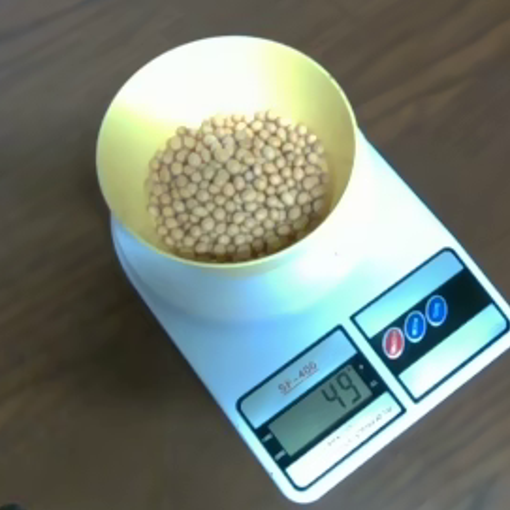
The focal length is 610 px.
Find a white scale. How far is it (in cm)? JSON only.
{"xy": [330, 366], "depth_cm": 31.1}
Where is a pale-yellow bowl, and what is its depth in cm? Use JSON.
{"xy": [224, 76], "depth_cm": 30.7}
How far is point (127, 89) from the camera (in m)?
0.286
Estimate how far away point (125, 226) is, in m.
0.263
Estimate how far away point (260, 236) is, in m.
0.300
